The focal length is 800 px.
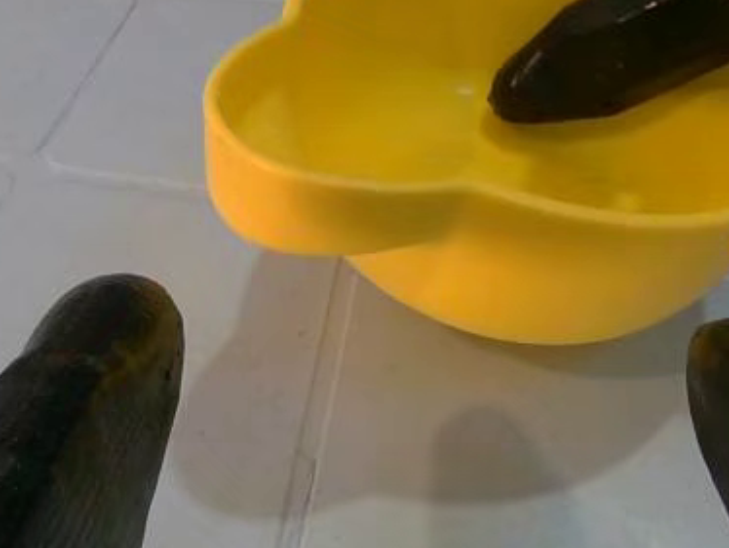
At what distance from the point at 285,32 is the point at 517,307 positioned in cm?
8.4

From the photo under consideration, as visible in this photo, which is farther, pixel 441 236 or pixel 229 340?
pixel 229 340

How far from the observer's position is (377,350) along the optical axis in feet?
0.647

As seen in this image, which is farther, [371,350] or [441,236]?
[371,350]

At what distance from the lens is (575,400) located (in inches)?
7.17

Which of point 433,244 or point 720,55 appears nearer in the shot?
point 433,244

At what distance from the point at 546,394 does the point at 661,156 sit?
0.068 m

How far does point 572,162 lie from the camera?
0.212 m

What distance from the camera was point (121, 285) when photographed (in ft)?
0.306

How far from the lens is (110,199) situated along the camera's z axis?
247 millimetres

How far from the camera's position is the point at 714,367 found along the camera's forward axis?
0.312 feet

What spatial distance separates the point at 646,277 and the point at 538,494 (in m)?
0.055

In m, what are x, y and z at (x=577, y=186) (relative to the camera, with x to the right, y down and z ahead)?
(0.056, -0.023, 0.207)

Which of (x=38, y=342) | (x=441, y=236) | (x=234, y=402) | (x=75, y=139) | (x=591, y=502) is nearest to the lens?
(x=38, y=342)

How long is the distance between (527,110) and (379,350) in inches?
2.86

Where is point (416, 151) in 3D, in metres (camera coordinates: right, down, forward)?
(0.014, -0.033, 0.213)

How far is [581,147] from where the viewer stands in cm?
21.1

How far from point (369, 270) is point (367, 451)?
0.046 meters

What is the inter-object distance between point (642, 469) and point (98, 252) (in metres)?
0.158

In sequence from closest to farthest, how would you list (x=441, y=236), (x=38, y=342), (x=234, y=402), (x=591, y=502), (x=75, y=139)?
(x=38, y=342), (x=441, y=236), (x=591, y=502), (x=234, y=402), (x=75, y=139)

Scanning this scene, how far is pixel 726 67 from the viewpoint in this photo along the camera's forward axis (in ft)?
0.597

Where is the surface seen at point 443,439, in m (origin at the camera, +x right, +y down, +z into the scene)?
(0.018, 0.038, 0.179)

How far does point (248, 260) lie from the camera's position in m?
0.223
